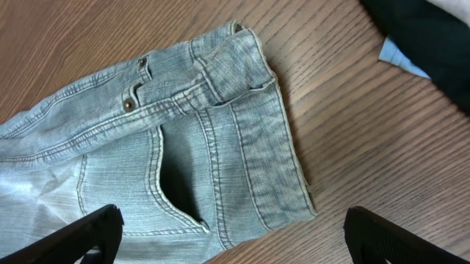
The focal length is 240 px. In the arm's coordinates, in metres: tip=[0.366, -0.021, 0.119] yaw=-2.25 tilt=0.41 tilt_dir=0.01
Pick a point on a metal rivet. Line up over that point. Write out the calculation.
Metal rivet: pixel (131, 105)
Spot straight below the gripper: (268, 157)
Offset right in the picture ≈ -0.104 m
Offset up in the picture ≈ 0.045 m
Picture right, in the arm's axes = (cos(yaw), sin(yaw)) = (cos(-2.25), sin(-2.25)) = (-0.628, -0.778)
Picture up, in the arm's axes = (-sin(yaw), cos(yaw)) = (0.778, -0.628)
Move = offset right × picture right + offset up × picture up = -0.104 × (-0.628, -0.778) + 0.045 × (0.778, -0.628) = (0.100, 0.053) m
New position = tip + move = (0.366, -0.021) + (0.100, 0.053) = (0.466, 0.032) m
Distance to move = √(0.100² + 0.053²) = 0.113 m
Lined up to begin with (within 0.02 m)? 0.113 ≥ 0.02, so no
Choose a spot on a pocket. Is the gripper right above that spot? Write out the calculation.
Pocket: pixel (176, 182)
Spot straight below the gripper: (268, 157)
Offset right in the picture ≈ -0.088 m
Offset up in the picture ≈ -0.031 m
Picture right, in the arm's axes = (cos(yaw), sin(yaw)) = (cos(-2.25), sin(-2.25)) = (-0.628, -0.778)
Picture up, in the arm's axes = (-sin(yaw), cos(yaw)) = (0.778, -0.628)
Move = offset right × picture right + offset up × picture up = -0.088 × (-0.628, -0.778) + (-0.031) × (0.778, -0.628) = (0.031, 0.088) m
New position = tip + move = (0.366, -0.021) + (0.031, 0.088) = (0.397, 0.067) m
Distance to move = √(0.031² + 0.088²) = 0.093 m
Lined up (within 0.02 m)? 0.093 ≥ 0.02, so no
